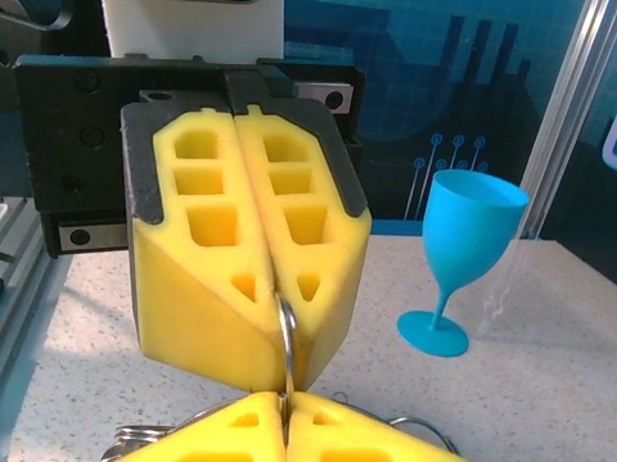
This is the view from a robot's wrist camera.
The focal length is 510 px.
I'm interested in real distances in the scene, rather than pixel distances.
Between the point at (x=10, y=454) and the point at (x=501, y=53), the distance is 75 cm.
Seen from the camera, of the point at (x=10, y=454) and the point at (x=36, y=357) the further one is the point at (x=36, y=357).
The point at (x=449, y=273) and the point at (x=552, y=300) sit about 24 cm from each other.
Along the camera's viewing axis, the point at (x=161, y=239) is 9 cm out.
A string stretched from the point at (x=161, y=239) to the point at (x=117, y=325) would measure 41 cm.
